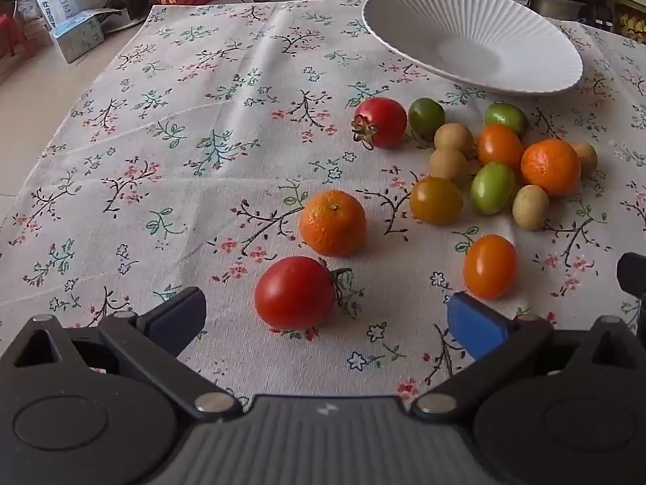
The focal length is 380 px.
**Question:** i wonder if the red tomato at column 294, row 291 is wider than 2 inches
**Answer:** Nope

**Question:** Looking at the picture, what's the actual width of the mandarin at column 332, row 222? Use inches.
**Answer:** 1.4 inches

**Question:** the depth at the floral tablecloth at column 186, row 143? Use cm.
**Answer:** 27.7 centimetres

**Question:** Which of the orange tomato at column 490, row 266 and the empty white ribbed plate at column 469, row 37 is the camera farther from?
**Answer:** The empty white ribbed plate

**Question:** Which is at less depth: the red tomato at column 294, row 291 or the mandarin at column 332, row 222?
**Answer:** The red tomato

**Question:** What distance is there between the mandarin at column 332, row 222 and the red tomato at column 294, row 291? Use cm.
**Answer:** 4.6 centimetres

